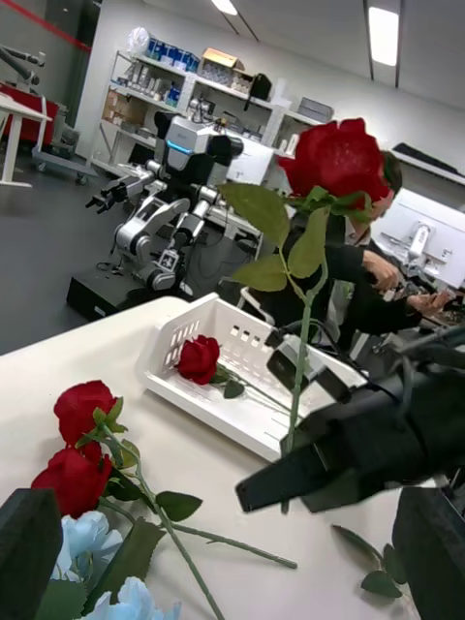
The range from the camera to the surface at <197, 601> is 37.3 cm.
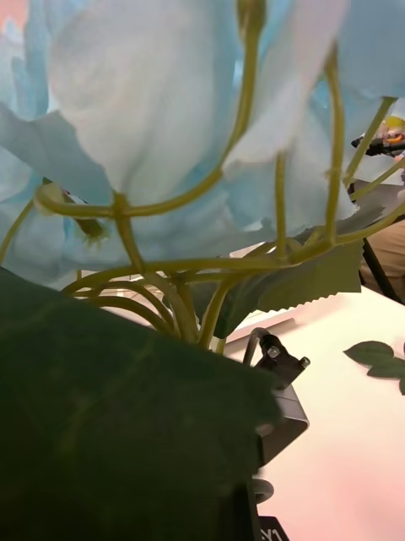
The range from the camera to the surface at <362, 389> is 47.5 cm.
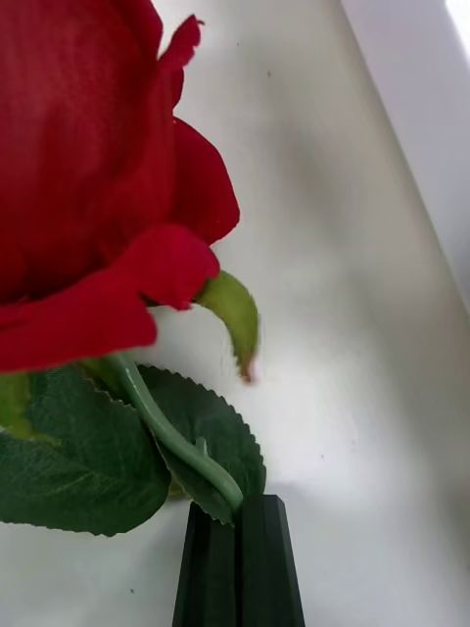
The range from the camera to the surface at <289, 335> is 10.3 cm.
